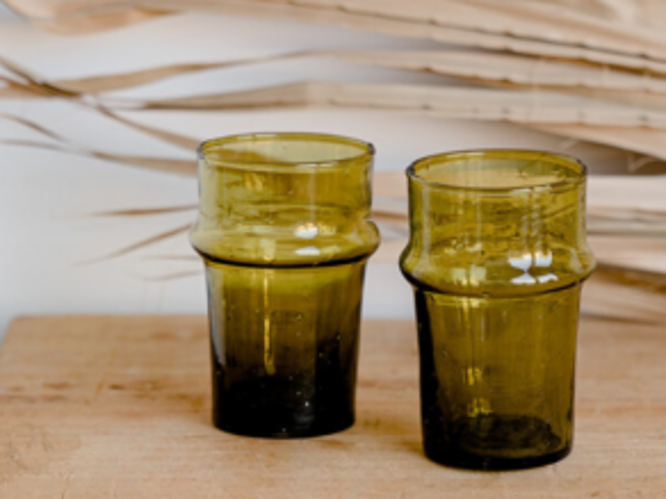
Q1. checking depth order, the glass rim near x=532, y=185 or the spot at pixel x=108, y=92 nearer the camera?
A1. the glass rim near x=532, y=185

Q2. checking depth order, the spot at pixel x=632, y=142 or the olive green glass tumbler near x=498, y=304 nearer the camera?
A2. the olive green glass tumbler near x=498, y=304

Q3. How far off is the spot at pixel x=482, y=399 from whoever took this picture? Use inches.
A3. 30.4 inches

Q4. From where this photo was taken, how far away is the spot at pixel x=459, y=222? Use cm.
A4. 76.2 centimetres

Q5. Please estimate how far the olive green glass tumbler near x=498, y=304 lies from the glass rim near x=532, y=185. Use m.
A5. 0.046 metres

